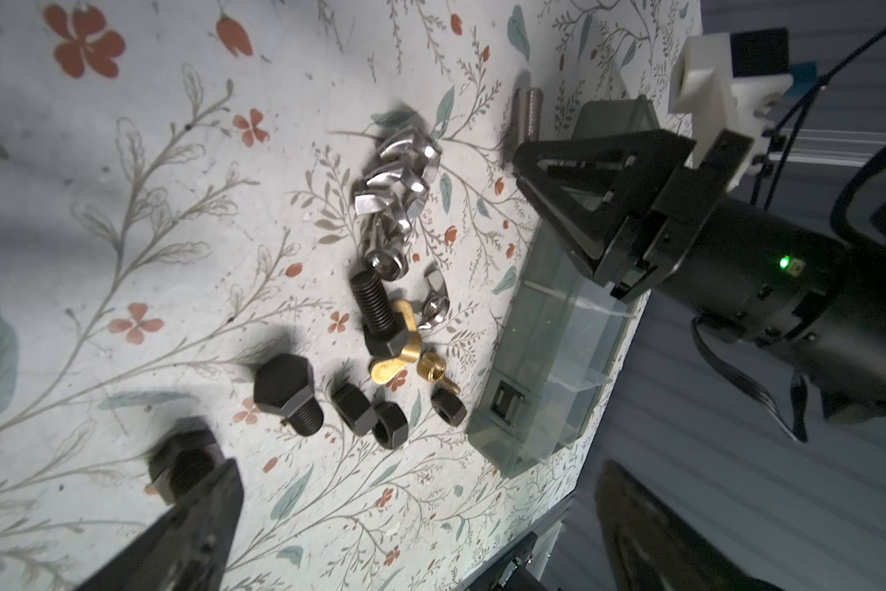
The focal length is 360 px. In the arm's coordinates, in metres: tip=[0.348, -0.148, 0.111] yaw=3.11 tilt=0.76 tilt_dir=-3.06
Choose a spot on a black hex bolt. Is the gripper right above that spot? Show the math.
Black hex bolt: pixel (285, 380)
Where the gripper would land: (264, 338)
Error right in the picture: about 0.000 m
Error up in the picture: about -0.013 m
Picture right, in the arm's axes = (cos(yaw), sin(yaw)) = (cos(3.11), sin(3.11)) = (-1.000, 0.032)
Picture up, in the arm's axes = (-sin(yaw), cos(yaw)) = (-0.032, -1.000)
Move = error right * picture right + error up * picture up = 0.000 * (-1.000, 0.032) + (-0.013) * (-0.032, -1.000) = (0.000, 0.013) m
New position = tip + move = (0.348, -0.148) + (0.000, 0.013) = (0.348, -0.135) m
Distance to move = sqrt(0.000^2 + 0.013^2) = 0.013 m
Lined up (within 0.02 m)? 0.013 < 0.02, so yes
